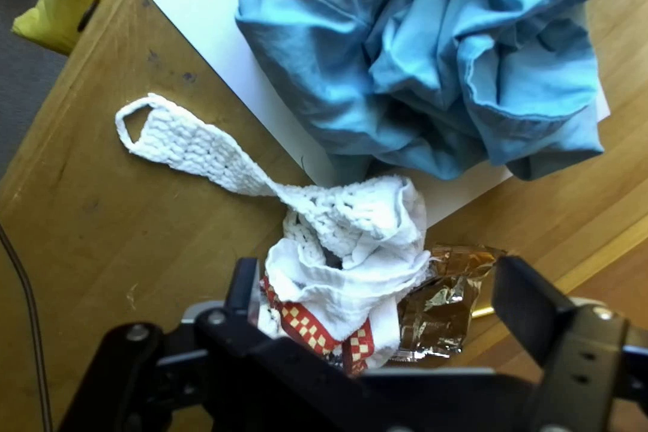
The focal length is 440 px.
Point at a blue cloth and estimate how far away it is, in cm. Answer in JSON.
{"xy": [420, 84], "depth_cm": 22.9}
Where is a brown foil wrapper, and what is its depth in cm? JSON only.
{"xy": [438, 312], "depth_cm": 44.2}
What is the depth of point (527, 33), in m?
0.230
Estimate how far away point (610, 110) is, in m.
0.350
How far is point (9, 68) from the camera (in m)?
1.031
